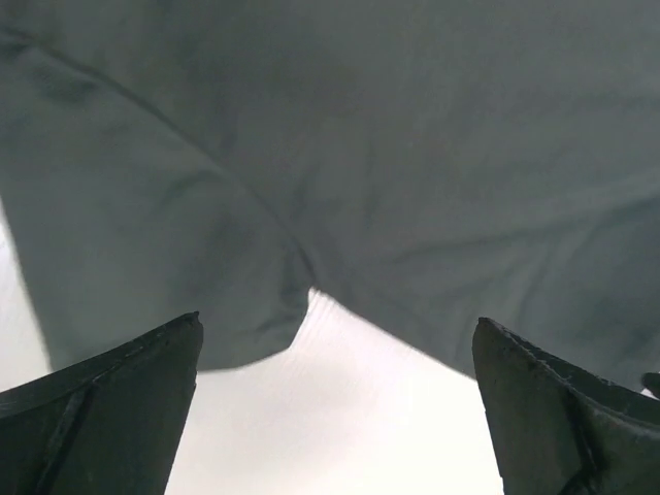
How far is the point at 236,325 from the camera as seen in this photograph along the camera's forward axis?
0.821 ft

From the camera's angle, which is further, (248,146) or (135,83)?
(248,146)

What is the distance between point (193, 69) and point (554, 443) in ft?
0.631

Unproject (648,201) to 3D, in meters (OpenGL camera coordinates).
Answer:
(0.237, 0.034, -0.311)

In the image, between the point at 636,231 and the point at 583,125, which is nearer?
the point at 583,125

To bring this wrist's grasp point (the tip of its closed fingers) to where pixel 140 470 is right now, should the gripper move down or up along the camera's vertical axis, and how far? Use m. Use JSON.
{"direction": "down", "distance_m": 0.027}

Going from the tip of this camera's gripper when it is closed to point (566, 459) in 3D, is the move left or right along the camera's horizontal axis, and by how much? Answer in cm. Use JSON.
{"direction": "right", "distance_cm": 4.1}

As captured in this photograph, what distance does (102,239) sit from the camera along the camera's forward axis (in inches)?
8.38

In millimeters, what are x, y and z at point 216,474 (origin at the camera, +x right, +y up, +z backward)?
(-73, -146, -287)

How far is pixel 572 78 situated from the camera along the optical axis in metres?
0.254

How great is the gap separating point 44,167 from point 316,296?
0.143m

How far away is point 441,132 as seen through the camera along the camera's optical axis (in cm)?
24.2

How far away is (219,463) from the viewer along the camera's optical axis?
0.932 feet

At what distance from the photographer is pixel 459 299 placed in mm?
291

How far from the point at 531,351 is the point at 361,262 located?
0.511 feet

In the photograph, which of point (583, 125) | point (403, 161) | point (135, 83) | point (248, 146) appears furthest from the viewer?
point (583, 125)

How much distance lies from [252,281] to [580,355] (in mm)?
286

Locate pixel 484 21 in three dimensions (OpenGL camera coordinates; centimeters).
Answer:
(8.0, 11.8, -22.5)

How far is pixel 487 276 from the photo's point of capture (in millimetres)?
291

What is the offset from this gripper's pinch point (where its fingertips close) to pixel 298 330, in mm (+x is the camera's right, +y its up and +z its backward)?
(-21, -23, -116)

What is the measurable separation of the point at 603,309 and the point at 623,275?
3.1cm

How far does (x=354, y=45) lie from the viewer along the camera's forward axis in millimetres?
212

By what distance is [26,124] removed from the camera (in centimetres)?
18.7

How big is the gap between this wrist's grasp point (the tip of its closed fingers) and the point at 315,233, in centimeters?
10.1

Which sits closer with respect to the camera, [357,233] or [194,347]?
[194,347]

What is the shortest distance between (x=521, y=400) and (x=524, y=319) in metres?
0.239

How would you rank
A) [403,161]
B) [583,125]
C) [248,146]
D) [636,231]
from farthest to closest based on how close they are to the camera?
[636,231], [583,125], [403,161], [248,146]
